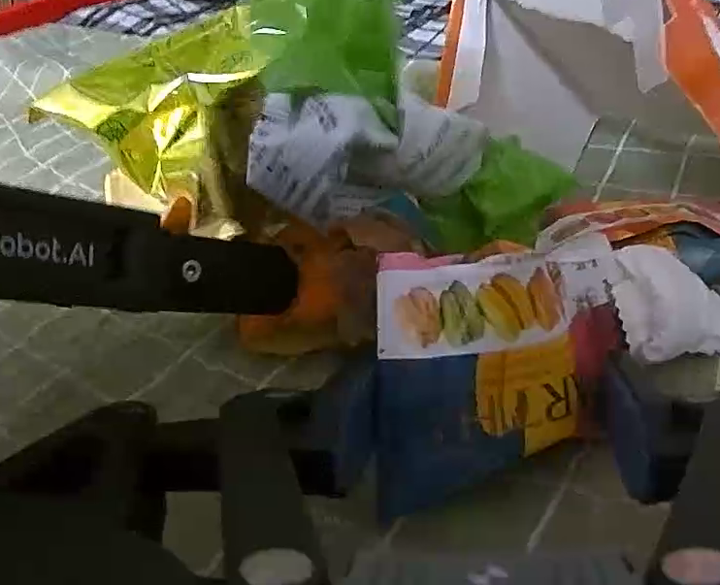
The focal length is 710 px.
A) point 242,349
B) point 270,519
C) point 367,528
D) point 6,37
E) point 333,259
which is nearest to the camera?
point 270,519

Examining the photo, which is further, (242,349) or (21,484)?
(242,349)

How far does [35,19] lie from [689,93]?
61.4 centimetres

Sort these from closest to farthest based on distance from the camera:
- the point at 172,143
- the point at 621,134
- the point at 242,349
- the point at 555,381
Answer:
the point at 555,381 → the point at 242,349 → the point at 172,143 → the point at 621,134

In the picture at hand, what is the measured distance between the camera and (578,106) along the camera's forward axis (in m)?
0.29

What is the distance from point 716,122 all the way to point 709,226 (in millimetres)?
37

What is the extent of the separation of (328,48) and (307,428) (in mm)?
106

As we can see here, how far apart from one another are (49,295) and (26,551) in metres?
0.06

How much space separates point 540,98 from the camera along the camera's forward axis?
0.870 ft

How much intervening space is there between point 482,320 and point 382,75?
0.227 ft

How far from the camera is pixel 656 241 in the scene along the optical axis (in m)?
0.20

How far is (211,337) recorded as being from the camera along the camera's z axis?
228mm

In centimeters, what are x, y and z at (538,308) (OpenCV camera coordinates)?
(3.3, 0.3, 13.3)

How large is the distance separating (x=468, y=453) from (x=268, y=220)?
3.71 inches

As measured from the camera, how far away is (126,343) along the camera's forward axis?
0.23m

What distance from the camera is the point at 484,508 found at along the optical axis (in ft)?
0.52

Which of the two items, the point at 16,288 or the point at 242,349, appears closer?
the point at 16,288

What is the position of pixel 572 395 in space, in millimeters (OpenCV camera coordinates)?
(40, 20, 134)

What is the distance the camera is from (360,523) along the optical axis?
160 mm

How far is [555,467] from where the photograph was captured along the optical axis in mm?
166

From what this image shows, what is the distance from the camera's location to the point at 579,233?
0.20 metres

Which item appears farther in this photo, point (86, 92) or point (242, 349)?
point (86, 92)

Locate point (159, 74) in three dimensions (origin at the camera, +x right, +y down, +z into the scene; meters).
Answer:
(-0.086, -0.088, 0.287)
